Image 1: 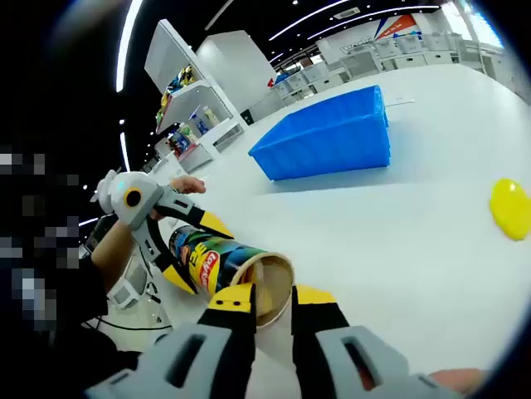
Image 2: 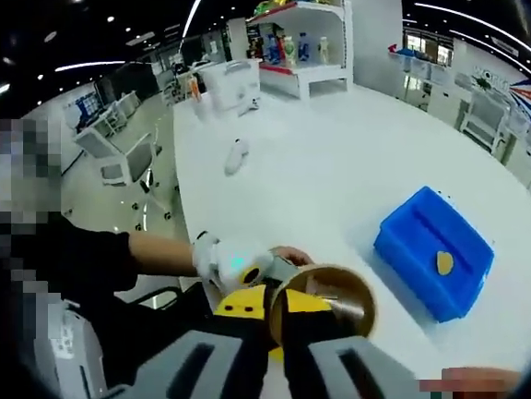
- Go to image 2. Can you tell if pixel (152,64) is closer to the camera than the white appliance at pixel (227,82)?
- no
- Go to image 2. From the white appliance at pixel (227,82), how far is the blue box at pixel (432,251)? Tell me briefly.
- Roughly 104.5 cm.
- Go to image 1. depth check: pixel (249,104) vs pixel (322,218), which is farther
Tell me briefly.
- pixel (249,104)
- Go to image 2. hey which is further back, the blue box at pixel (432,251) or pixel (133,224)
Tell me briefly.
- pixel (133,224)
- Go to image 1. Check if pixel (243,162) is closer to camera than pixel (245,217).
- no
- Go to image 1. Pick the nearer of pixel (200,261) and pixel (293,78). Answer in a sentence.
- It's pixel (200,261).
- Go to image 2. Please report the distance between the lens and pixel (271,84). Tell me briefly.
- Depth: 109.4 cm.
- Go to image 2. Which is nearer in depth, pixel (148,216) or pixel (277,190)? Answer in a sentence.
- It's pixel (277,190).
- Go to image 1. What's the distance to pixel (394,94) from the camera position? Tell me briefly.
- Around 33.7 cm.
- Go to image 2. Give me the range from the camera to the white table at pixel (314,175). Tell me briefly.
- Around 49.0 cm.
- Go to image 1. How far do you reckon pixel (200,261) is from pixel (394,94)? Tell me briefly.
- Somewhere around 57.1 cm.
